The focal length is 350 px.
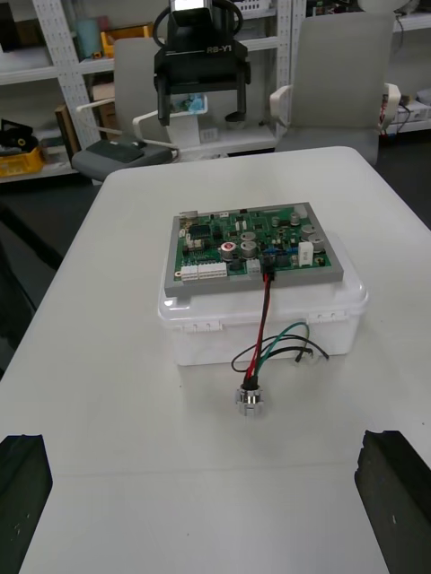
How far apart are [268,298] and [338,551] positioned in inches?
9.53

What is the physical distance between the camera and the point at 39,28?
7.414ft

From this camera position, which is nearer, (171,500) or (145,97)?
(171,500)

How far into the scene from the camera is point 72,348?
53.7cm

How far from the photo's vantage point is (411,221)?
70.9 cm

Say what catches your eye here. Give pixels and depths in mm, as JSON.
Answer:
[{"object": "plug", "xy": [270, 276], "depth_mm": 375}]

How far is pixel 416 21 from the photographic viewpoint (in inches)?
88.56

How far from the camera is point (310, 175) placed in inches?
36.33

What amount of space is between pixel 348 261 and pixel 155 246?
416 mm

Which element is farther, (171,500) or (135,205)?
(135,205)

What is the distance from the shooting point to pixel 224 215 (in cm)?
49.3

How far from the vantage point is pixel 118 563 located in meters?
0.32

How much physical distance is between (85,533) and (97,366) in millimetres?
209

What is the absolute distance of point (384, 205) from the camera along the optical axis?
2.525ft

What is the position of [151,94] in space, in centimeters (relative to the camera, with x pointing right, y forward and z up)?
(-30.7, 175.7, 96.2)

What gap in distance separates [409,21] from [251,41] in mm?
1030

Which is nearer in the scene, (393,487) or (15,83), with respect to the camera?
(393,487)

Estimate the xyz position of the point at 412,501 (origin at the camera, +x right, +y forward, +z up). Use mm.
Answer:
(45, 78, -48)
